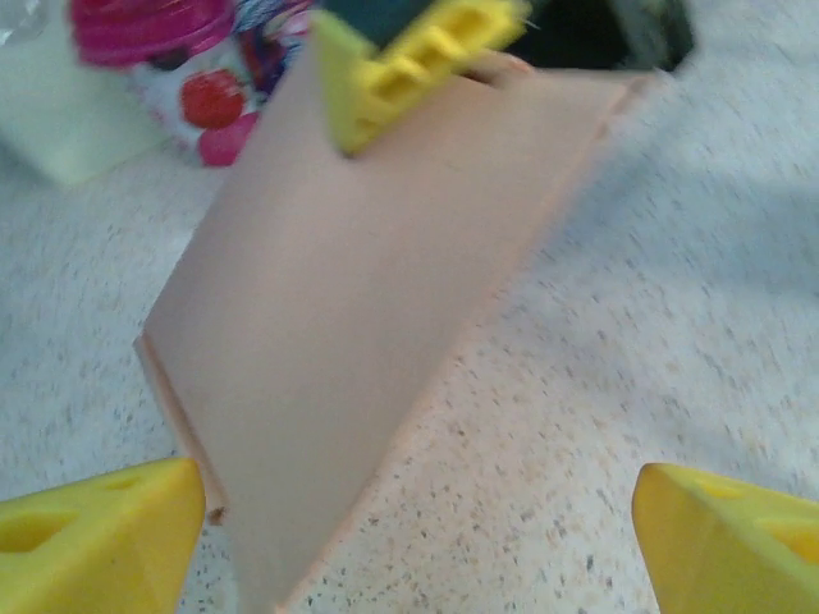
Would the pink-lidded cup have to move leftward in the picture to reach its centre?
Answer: no
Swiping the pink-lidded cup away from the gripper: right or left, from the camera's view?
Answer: left
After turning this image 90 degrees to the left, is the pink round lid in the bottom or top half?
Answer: bottom
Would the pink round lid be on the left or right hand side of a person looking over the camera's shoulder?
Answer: left
